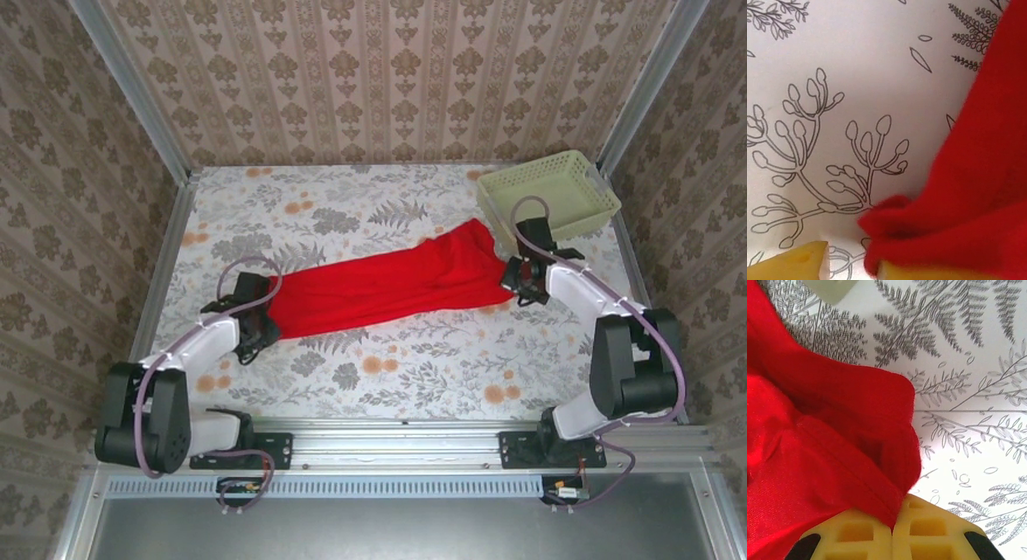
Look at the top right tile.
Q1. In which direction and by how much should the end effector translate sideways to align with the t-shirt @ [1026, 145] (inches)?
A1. 2 in to the right.

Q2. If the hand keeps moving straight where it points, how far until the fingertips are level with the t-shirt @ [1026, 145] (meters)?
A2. 0.01 m.

